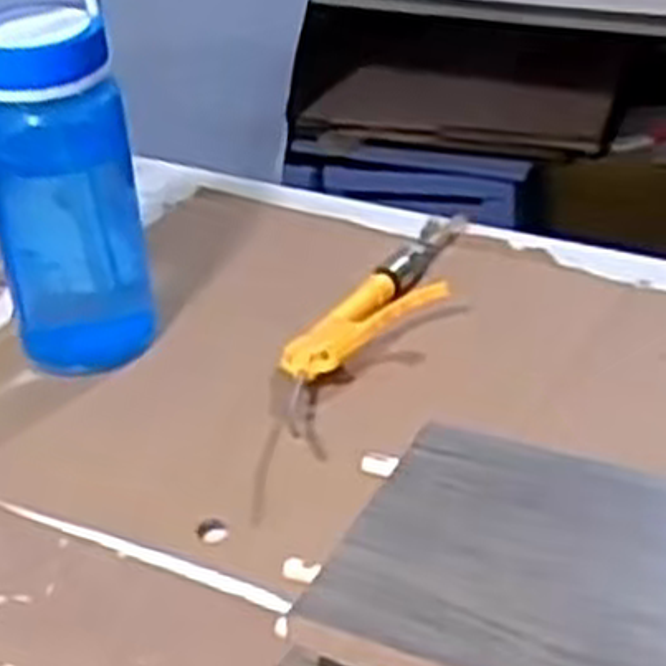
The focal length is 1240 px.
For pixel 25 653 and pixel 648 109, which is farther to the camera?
pixel 648 109

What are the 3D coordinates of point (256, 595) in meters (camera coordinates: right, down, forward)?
(-0.042, 0.144, 0.689)

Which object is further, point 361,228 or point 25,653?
point 361,228

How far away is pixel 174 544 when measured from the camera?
74.4 cm

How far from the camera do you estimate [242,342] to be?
969 mm

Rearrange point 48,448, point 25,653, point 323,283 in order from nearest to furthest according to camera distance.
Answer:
1. point 25,653
2. point 48,448
3. point 323,283

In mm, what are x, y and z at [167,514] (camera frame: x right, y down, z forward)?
(-101, 111, 762)

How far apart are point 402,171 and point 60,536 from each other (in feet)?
3.988

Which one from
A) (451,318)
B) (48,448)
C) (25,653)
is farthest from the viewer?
(451,318)

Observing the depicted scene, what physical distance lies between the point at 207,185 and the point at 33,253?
11.59 inches

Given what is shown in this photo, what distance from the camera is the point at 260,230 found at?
1093 mm

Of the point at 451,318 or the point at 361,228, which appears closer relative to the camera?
the point at 451,318

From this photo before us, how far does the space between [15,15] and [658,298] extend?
1.675 feet

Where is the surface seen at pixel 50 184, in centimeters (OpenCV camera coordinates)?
(-19.8, -10.4, 85.7)

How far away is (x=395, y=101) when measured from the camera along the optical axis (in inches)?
74.15

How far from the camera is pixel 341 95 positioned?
6.171ft

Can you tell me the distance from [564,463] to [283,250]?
621 millimetres

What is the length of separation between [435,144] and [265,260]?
0.852m

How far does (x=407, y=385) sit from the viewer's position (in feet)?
2.924

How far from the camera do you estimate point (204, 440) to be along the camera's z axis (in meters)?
0.874

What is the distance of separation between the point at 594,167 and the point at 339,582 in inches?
57.67

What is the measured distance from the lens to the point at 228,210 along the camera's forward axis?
1118 mm

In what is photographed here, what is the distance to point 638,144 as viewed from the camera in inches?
69.52
